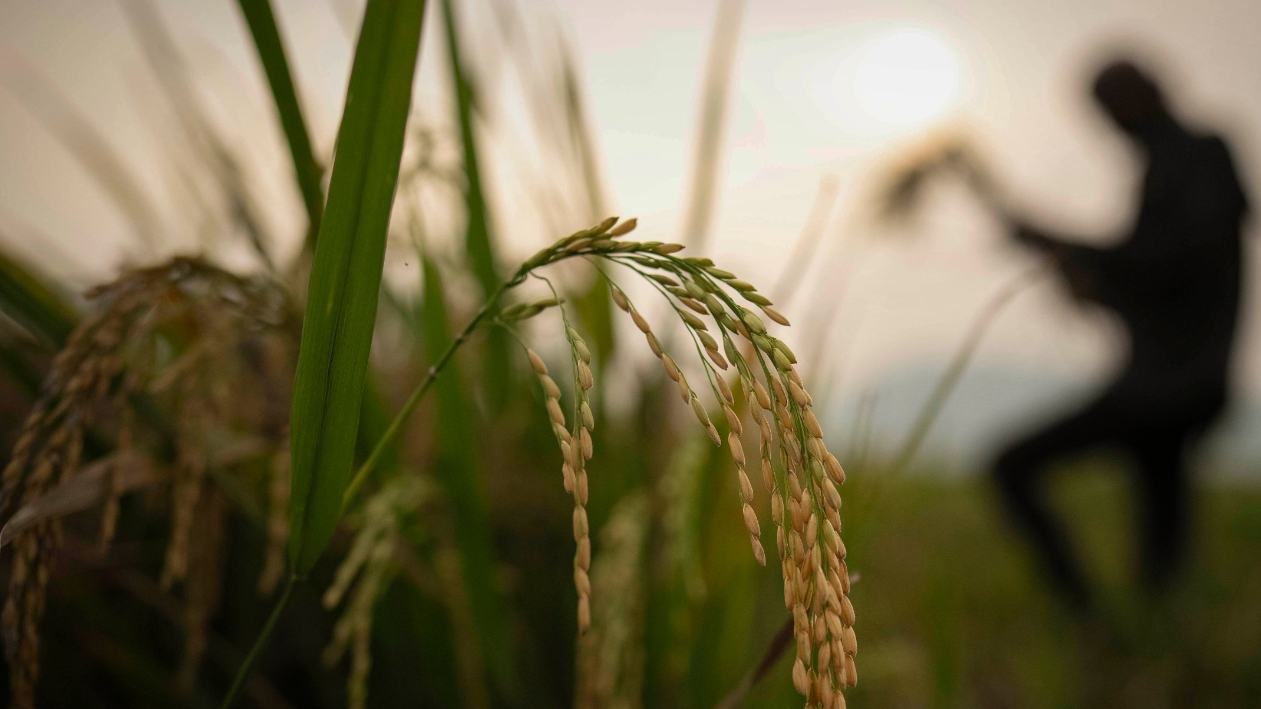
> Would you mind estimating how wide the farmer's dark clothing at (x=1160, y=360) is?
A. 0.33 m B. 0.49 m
B.
